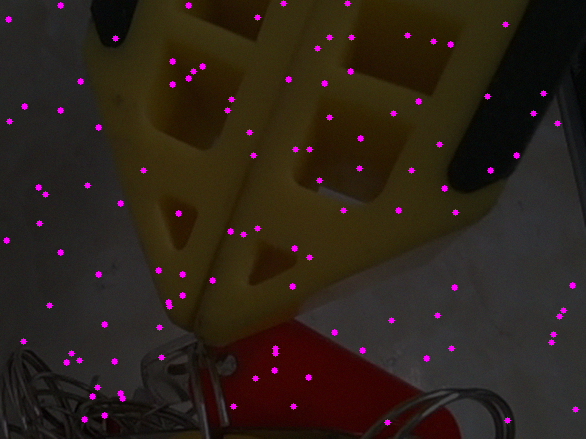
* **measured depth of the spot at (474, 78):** 0.064m
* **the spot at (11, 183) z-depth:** 0.256m
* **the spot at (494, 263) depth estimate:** 0.288m
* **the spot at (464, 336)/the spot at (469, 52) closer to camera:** the spot at (469, 52)
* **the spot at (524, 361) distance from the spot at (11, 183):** 0.229m
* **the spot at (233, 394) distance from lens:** 0.097m
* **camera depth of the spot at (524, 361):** 0.263m
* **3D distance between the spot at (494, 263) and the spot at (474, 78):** 0.238m
